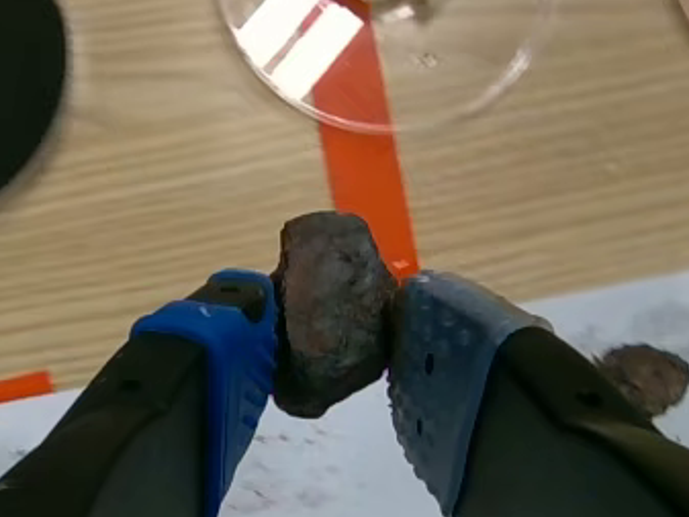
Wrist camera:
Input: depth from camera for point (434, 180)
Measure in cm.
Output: 22.3 centimeters, roughly.
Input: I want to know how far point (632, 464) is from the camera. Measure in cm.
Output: Point (632, 464) sits about 9.0 centimeters away.
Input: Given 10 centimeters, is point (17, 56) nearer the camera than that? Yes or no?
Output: No
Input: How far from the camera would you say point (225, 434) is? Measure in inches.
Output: 4.9 inches.
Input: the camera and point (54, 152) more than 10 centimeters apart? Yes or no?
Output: Yes
